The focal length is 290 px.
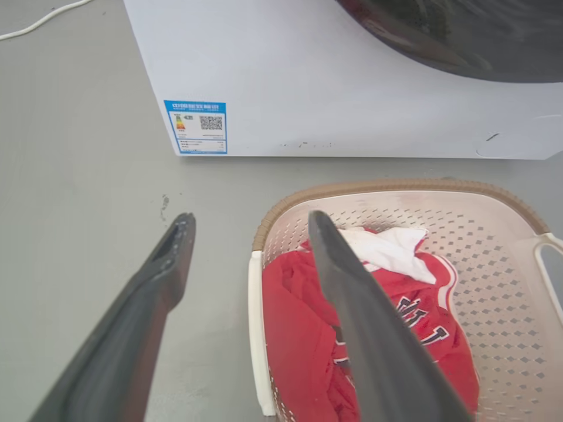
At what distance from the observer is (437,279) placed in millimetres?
375

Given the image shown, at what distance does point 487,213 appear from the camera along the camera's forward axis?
32.5 centimetres

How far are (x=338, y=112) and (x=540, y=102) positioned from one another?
25.0 centimetres

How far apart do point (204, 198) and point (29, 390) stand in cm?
32.1

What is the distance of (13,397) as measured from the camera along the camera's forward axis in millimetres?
309

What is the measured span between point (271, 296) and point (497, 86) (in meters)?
0.34

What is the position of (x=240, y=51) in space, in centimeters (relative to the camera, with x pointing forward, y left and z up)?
(25.6, 3.8, 14.6)

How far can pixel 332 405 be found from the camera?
11.57 inches

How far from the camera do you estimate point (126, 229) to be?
0.41 m

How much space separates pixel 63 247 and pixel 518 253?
1.863ft

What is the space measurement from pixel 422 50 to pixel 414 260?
0.21m

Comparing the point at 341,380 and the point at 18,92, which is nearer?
the point at 341,380

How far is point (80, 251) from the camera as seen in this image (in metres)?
0.39

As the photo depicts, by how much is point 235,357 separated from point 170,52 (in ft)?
1.13

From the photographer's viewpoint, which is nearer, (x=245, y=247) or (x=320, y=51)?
(x=320, y=51)

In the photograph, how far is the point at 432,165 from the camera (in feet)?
1.63

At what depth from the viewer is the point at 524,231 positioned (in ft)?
1.01

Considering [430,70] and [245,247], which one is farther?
[245,247]

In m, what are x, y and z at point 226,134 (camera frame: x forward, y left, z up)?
(0.379, 0.074, 0.103)

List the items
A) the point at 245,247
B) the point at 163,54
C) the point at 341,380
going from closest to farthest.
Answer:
1. the point at 163,54
2. the point at 341,380
3. the point at 245,247

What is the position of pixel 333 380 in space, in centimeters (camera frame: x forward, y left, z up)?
(31.7, -5.6, -18.2)

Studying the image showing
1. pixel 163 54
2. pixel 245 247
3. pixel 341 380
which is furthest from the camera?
pixel 245 247

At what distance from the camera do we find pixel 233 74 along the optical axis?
0.921ft
